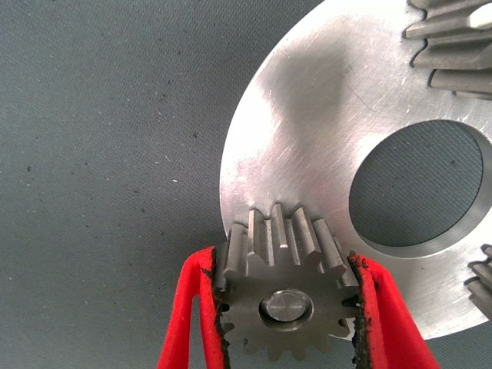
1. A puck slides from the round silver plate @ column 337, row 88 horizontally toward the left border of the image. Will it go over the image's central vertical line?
Yes
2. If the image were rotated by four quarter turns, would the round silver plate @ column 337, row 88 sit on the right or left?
Right
